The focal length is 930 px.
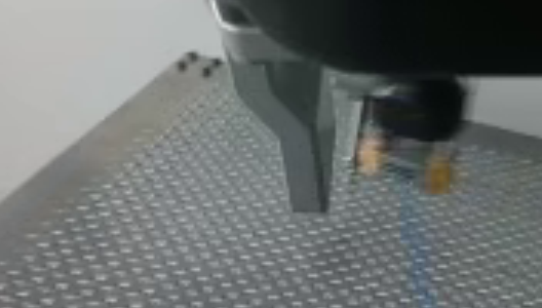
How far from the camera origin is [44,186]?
87.1cm

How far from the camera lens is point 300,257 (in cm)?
80.6

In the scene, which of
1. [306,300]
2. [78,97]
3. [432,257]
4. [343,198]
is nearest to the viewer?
[306,300]

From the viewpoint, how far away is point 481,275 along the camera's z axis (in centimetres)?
80.0

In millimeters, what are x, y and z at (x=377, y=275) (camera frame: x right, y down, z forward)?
(89, 103, 790)

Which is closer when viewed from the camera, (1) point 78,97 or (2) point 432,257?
(2) point 432,257

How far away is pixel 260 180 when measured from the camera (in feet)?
2.972

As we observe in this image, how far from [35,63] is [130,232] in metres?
1.087

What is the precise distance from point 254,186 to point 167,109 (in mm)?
166

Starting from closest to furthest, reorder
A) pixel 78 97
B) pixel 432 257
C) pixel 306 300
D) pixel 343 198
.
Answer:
pixel 306 300 < pixel 432 257 < pixel 343 198 < pixel 78 97

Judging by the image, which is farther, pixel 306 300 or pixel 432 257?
pixel 432 257

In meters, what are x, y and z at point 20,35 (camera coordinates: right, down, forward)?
(-0.452, -0.217, 1.814)

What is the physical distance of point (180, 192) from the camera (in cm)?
87.8

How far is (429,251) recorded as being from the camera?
825 mm

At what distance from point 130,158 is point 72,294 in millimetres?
208

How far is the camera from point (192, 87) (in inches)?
42.01

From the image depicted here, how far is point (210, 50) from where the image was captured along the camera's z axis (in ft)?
5.527

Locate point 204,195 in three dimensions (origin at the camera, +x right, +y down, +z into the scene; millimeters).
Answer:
(-59, 38, 877)

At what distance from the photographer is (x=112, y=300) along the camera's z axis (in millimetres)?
742

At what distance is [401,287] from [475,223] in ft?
0.437

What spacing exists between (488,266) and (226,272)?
0.229 m

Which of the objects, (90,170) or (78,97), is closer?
(90,170)

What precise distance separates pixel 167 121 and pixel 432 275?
34.1cm
